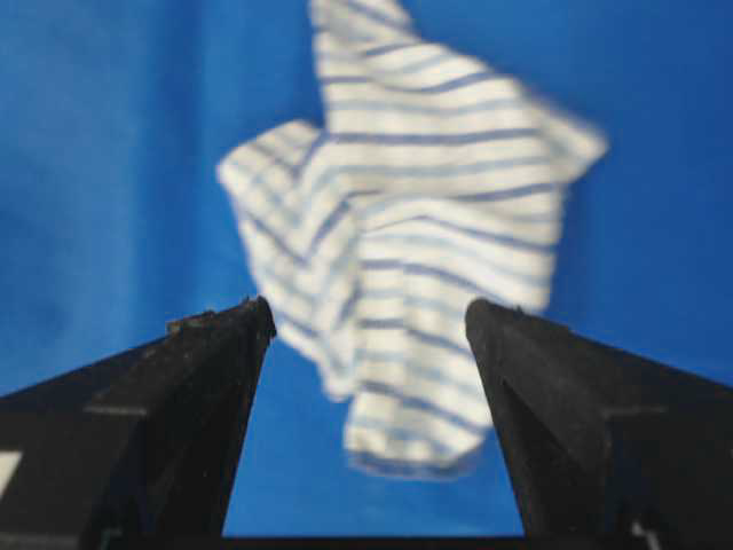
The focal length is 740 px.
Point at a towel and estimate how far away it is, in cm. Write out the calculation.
Location: (424, 219)
Opposite edges: (316, 365), (485, 63)
Size in the image = √((485 − 316)² + (365 − 63)²) = 346 px
Real size ≈ 15.6 cm
Distance from the camera = focal length × real size / size in the image = 740 × 15.6 / 346 = 33.4 cm
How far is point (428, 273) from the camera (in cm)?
32.9
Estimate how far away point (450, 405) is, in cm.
33.4
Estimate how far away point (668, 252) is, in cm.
35.7
